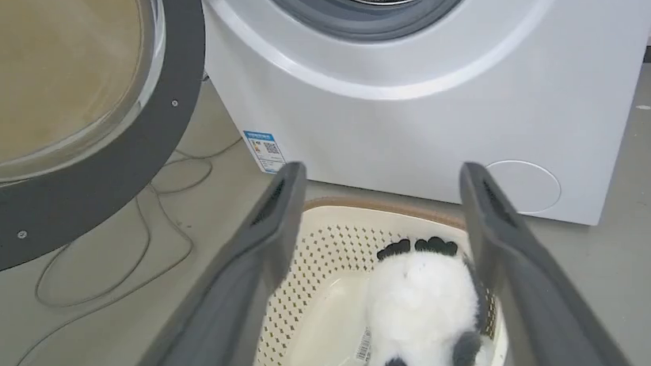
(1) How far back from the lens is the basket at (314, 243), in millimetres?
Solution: Maybe 574 mm.
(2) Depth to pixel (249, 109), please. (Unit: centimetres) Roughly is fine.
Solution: I'd say 69 cm.
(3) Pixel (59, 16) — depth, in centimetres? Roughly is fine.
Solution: It's roughly 42 cm from the lens.
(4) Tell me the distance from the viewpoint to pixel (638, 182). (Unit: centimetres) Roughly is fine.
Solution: 58 cm, roughly.
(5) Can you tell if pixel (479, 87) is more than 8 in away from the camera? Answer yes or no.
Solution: Yes
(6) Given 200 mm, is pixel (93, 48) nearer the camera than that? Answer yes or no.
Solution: No
